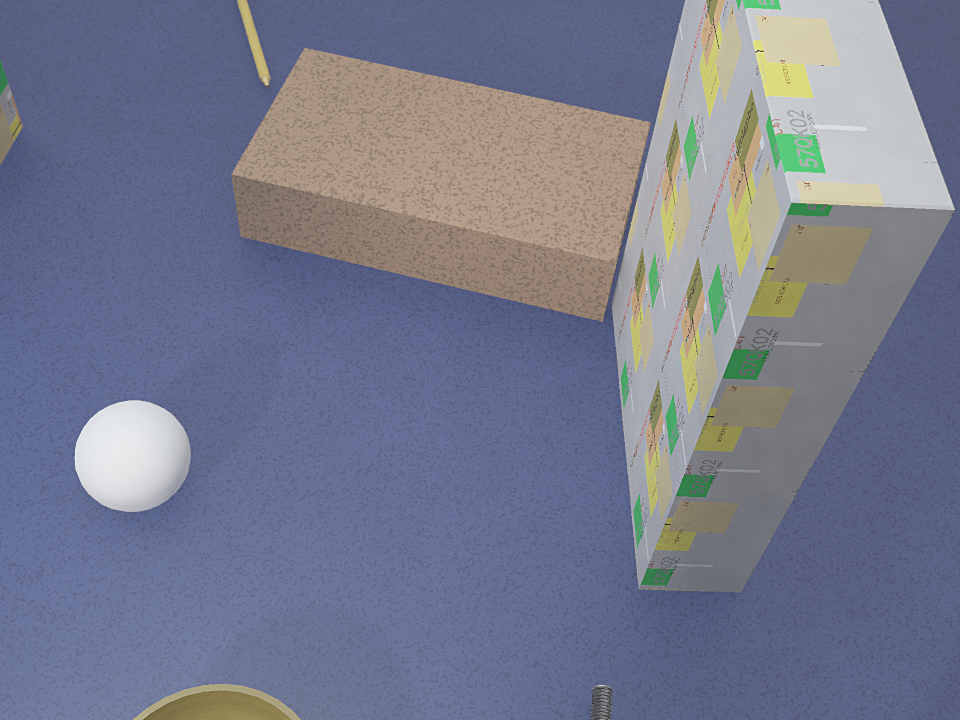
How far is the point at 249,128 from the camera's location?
2.523ft

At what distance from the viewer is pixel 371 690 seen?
533 mm

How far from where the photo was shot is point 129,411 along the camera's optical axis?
55.5 centimetres

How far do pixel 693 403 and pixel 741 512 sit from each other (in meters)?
0.070

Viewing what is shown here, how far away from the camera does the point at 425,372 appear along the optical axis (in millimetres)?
651

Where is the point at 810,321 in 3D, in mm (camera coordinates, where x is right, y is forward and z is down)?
(119, 402, -14)

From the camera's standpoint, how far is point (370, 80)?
0.723 metres

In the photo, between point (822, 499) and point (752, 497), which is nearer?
point (752, 497)

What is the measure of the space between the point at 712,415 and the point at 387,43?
494 millimetres

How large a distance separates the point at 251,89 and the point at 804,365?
0.508 metres

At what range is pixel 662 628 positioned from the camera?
0.562m

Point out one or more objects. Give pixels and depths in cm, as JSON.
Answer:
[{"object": "box", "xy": [443, 182], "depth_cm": 67.0}]

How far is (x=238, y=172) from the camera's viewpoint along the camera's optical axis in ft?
2.178

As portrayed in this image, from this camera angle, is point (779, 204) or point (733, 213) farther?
point (733, 213)

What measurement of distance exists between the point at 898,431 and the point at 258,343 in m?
0.377

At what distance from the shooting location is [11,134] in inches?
29.15

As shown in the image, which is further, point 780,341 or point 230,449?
point 230,449

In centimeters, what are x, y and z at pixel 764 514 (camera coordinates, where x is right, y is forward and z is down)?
(13.1, 51.2, 7.1)
